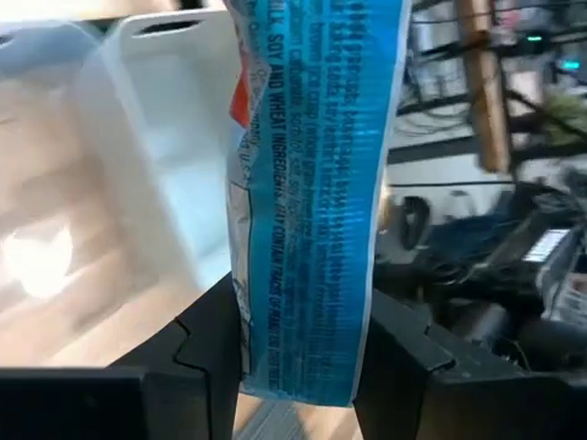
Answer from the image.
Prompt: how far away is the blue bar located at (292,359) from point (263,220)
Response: 2.9 centimeters.

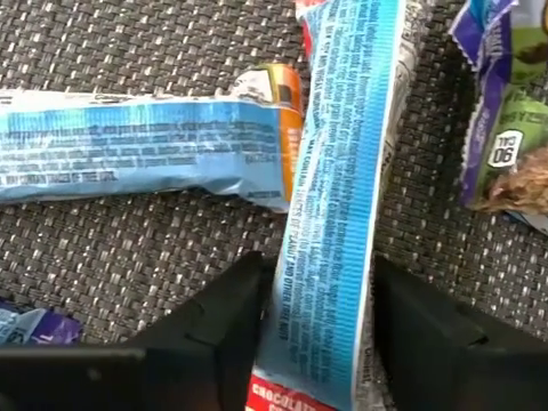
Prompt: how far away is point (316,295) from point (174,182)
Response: 4.5 centimeters.

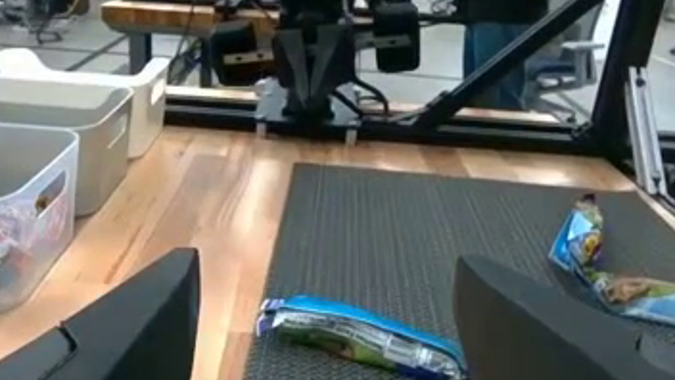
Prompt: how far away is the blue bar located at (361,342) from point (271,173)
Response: 31.1 centimeters.

